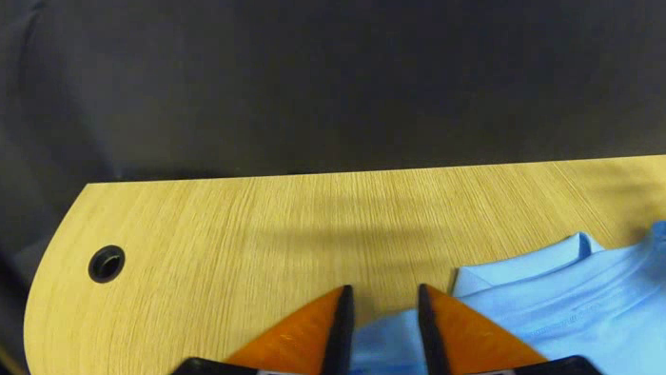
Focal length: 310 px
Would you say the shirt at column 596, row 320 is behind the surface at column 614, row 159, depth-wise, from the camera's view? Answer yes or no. no
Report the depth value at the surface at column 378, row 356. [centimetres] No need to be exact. approximately 17 cm
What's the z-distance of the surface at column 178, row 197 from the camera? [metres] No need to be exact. approximately 0.32 m
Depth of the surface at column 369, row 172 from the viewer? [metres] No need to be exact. approximately 0.32 m
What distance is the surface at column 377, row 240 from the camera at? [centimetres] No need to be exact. approximately 25 cm
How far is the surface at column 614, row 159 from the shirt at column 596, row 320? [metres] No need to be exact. approximately 0.30 m
